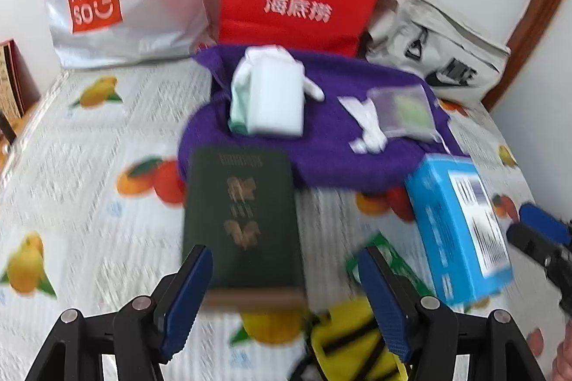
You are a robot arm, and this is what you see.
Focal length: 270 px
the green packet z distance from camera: 0.244 m
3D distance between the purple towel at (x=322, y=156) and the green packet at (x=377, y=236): 0.095 m
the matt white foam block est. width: 0.056 m
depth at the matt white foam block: 0.254 m
